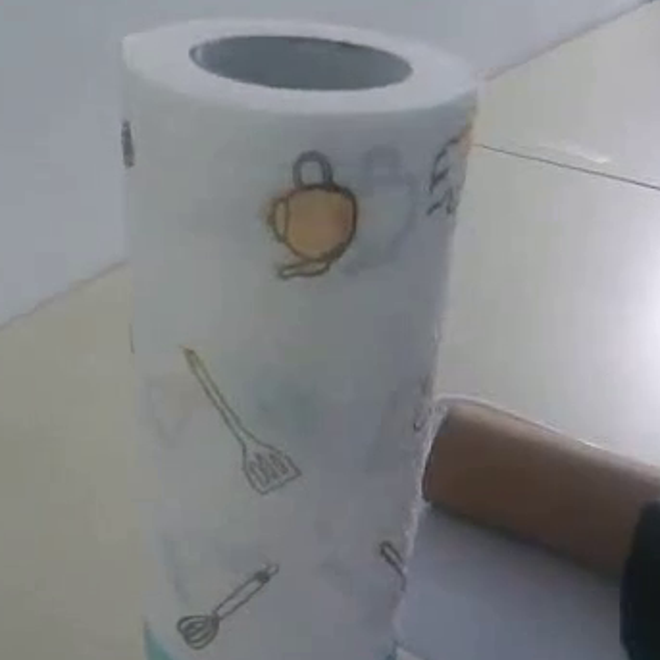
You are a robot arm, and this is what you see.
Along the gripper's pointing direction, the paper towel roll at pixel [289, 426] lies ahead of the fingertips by 9.4 cm.
